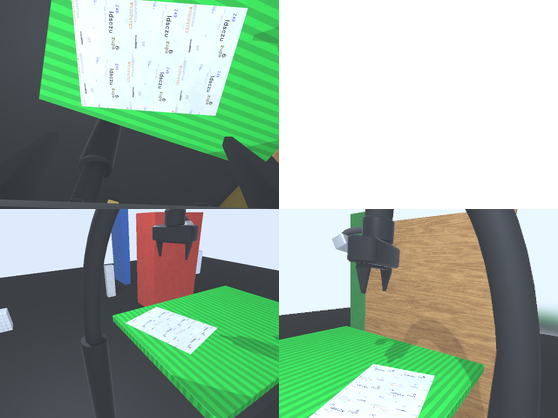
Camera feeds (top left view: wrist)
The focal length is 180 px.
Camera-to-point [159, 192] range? About 157.9 cm from the camera.
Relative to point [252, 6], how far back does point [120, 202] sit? Close to 136.7 cm.
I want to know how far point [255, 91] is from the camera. 36.3 cm.
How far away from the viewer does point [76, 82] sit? That's 36.6 cm.
